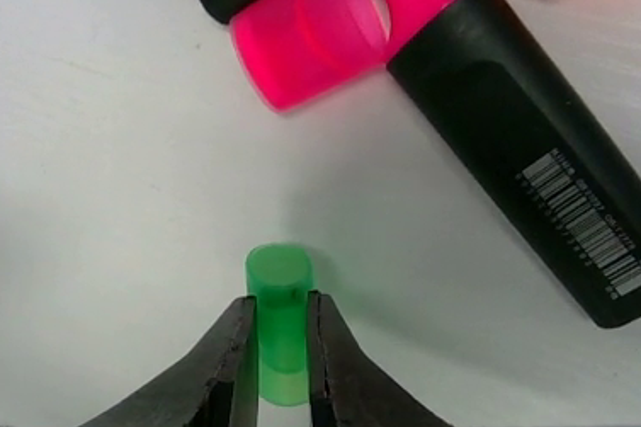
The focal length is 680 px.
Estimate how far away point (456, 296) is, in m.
0.162
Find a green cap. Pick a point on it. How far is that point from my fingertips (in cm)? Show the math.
Where the fingertips would meet: pixel (283, 313), depth ≈ 14.9 cm
Green cap: pixel (279, 281), depth ≈ 14.7 cm
Ahead = object depth - fingertip depth = 14.7 - 14.9 = -0.2 cm
Right of the fingertips ≈ -0.1 cm
Down from the fingertips ≈ -0.7 cm
Total distance = sqrt(ahead^2 + right^2 + down^2) = sqrt((-0.2)^2 + (-0.1)^2 + (-0.7)^2) = 0.7 cm
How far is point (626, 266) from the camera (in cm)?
13.2
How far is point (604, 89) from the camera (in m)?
0.137
